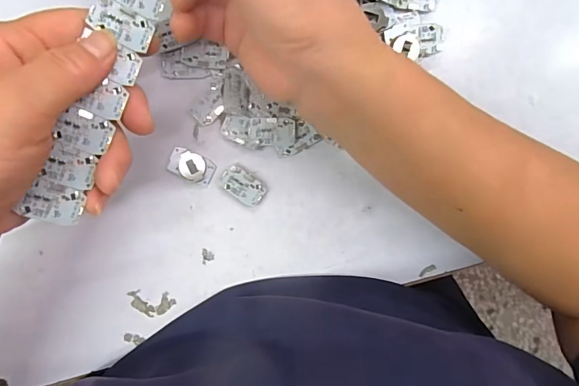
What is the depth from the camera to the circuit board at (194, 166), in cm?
26.1
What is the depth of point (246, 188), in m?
0.263
